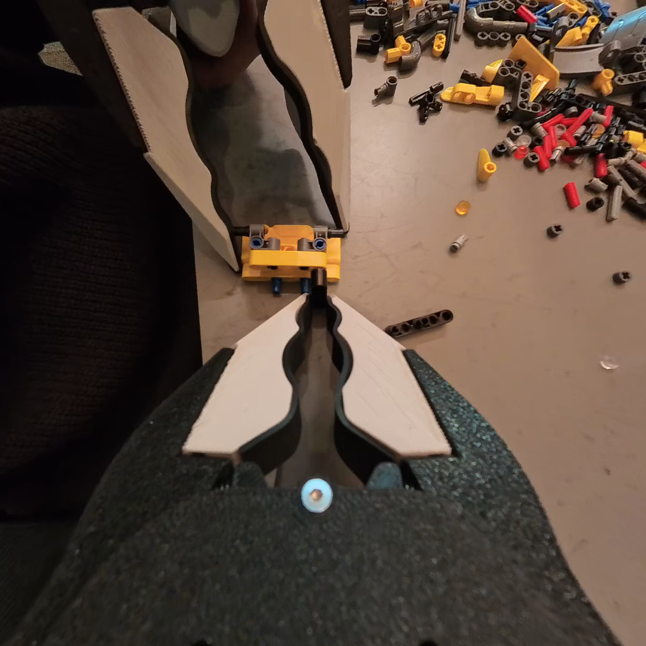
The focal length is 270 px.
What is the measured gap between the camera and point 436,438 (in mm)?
67

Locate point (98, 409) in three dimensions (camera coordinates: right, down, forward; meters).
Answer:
(-0.147, 0.057, 0.177)

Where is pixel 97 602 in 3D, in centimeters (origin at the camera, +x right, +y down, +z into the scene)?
(-3.3, 4.1, 4.0)

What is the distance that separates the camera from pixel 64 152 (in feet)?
0.535

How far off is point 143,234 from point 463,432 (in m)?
0.214

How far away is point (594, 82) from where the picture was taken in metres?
0.186

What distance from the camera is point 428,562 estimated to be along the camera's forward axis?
4.4cm

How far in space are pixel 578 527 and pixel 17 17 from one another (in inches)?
17.60

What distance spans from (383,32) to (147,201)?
0.201 meters

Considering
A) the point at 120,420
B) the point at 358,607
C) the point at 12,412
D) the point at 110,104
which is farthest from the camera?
the point at 120,420

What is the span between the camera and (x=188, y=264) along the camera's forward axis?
0.185 m

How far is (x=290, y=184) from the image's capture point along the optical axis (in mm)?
171

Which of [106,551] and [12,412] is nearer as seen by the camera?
[106,551]

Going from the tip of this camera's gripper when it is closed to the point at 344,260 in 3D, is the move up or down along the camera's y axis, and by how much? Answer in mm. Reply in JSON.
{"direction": "up", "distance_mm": 23}

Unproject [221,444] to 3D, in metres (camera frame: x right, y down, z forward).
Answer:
(-0.024, 0.029, 0.065)

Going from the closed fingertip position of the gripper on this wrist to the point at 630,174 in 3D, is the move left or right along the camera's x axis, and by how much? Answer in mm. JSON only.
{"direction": "right", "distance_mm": 192}

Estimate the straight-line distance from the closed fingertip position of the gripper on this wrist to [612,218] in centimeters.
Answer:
18.4

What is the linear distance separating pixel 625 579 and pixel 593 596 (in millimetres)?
19

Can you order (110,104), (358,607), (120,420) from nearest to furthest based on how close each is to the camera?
(358,607)
(110,104)
(120,420)

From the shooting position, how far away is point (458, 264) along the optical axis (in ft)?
0.531

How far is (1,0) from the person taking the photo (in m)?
0.169

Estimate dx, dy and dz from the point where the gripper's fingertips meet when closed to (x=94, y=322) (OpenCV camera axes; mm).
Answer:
(-144, 14, 18)

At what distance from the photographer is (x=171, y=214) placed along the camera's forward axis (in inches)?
7.35

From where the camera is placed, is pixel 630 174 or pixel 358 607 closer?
pixel 358 607

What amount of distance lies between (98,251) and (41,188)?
39 millimetres

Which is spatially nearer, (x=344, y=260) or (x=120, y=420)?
(x=344, y=260)

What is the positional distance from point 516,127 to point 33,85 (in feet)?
1.024
